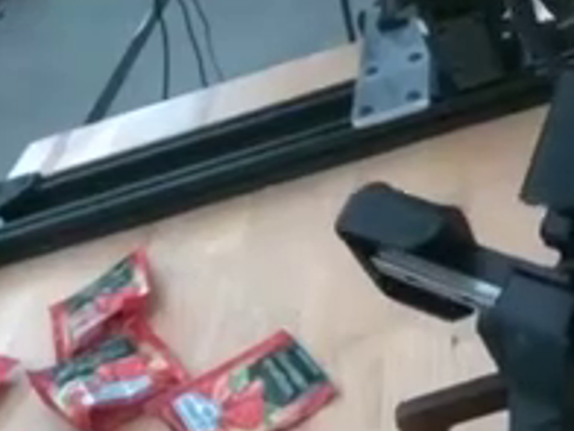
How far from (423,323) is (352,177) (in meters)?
0.160

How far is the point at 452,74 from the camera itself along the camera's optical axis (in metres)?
0.586

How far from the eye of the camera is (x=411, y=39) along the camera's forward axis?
0.652 metres

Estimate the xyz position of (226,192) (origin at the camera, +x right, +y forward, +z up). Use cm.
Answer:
(-3.3, 63.2, 1.4)

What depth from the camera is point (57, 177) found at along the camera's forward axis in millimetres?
723

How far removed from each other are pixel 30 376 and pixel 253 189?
0.173 metres

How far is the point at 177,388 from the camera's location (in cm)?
48.1

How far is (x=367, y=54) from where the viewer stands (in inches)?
26.07

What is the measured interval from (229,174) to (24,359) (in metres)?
0.159

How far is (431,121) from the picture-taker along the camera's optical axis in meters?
0.583

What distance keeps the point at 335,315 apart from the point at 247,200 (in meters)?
0.153

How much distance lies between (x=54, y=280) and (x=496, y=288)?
0.425 m

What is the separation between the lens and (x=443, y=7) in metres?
0.567

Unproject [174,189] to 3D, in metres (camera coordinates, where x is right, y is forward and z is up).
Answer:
(-0.065, 0.640, 0.015)

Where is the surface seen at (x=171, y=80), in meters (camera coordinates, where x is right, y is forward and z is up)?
(-0.352, 3.451, 0.442)

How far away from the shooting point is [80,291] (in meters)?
0.603

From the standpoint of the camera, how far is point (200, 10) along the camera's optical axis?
379.6 centimetres
